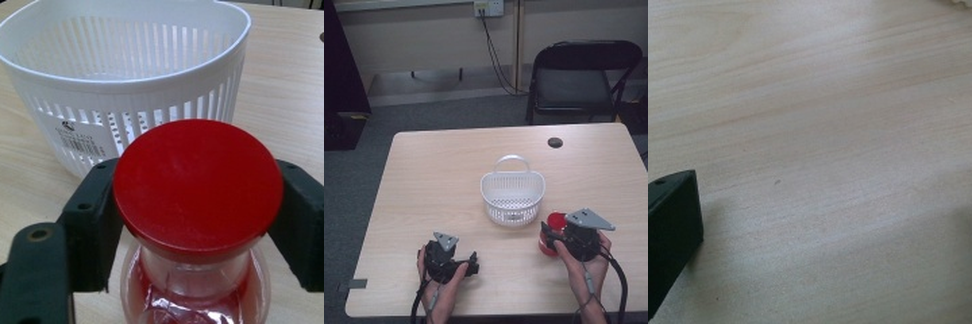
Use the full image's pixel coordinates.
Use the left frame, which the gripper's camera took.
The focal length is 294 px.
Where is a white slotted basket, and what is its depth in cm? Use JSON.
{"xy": [153, 111], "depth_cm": 14.9}
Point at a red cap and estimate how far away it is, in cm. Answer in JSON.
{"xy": [196, 184], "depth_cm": 7.3}
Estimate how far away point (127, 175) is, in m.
0.07
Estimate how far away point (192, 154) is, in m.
0.08
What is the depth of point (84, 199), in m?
0.08
